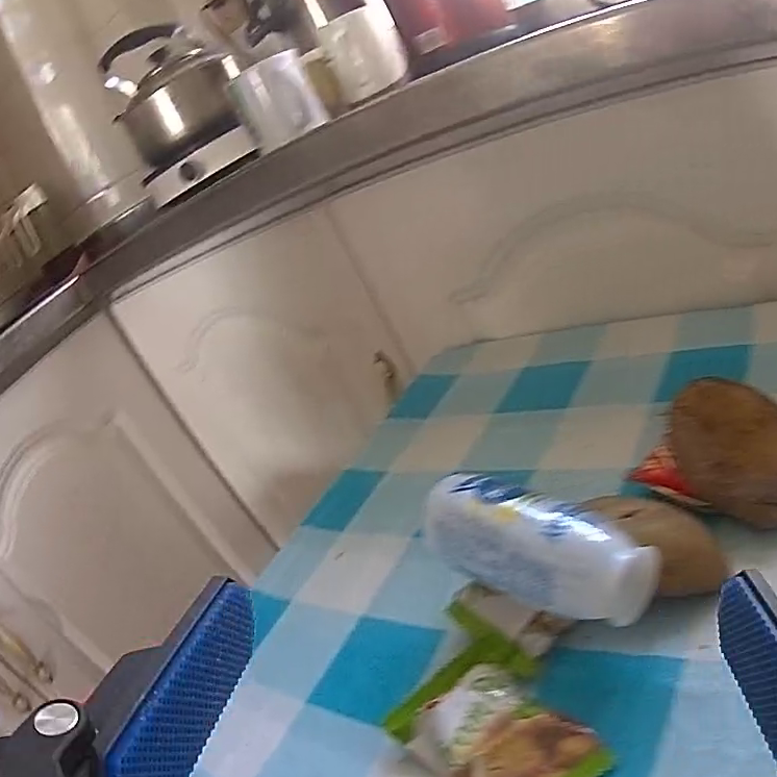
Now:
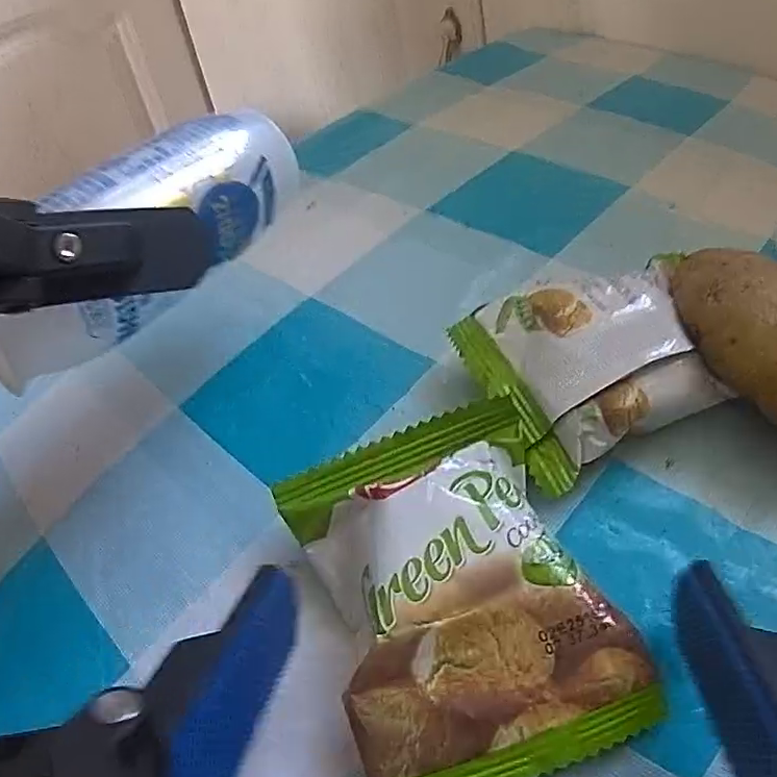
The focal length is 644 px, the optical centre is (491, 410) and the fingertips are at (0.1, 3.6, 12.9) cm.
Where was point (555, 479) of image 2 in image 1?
[525, 668]
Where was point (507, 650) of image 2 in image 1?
[518, 753]
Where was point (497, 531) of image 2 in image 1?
[498, 702]
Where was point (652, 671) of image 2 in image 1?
[597, 741]
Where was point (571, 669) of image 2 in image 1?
[552, 751]
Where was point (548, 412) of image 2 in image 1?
[511, 637]
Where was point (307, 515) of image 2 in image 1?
[402, 728]
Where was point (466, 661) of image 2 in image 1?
[499, 766]
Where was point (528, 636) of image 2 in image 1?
[526, 743]
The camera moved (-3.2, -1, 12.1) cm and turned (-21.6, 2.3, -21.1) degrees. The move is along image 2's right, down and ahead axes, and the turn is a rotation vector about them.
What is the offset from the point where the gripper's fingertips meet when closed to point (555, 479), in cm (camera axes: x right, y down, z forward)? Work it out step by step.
Same point in image 1: (525, 668)
Lens distortion: too large to triangulate
Estimated depth ≈ 14.2 cm
Right of the camera = (x - centre x) * depth / focal length = (555 - 491) * 14.2 / 644 = 1.4 cm
Down from the camera = (y - centre y) * depth / focal length = (479 - 410) * 14.2 / 644 = 1.5 cm
Offset = (right, down, depth) - fingertips = (1.4, 1.5, 14.2) - (0.1, 3.6, 12.9) = (1.3, -2.1, 1.3) cm
Between the fingers? no
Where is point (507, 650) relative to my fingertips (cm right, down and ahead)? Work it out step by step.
Same point in image 1: (518, 753)
Lens distortion: too large to triangulate
Estimated depth ≈ 11.1 cm
Right of the camera ≈ 0.3 cm
Down from the camera ≈ 4.4 cm
Offset = (right, down, depth) - fingertips = (0.3, 4.4, 11.1) - (0.1, 3.6, 12.9) = (0.2, 0.8, -1.8) cm
Between the fingers? yes
